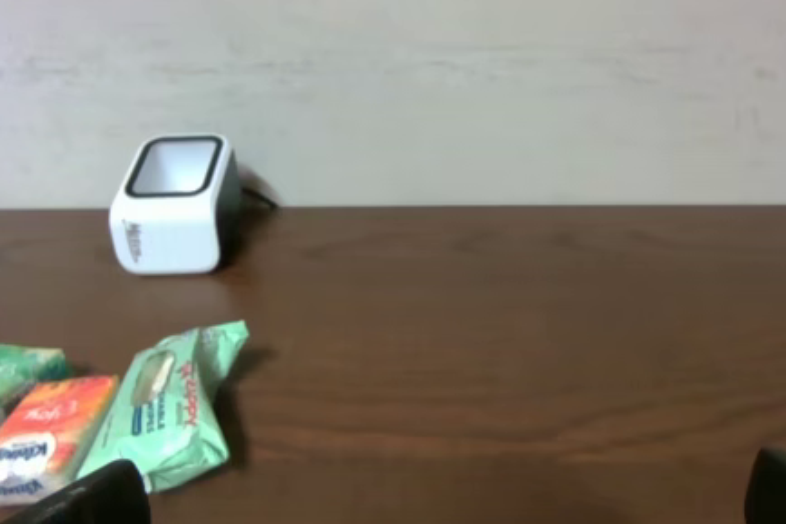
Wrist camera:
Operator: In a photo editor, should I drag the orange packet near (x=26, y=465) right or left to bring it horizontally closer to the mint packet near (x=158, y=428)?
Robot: Right.
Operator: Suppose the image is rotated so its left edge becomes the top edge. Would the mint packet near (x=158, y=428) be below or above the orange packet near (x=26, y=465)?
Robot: Below.
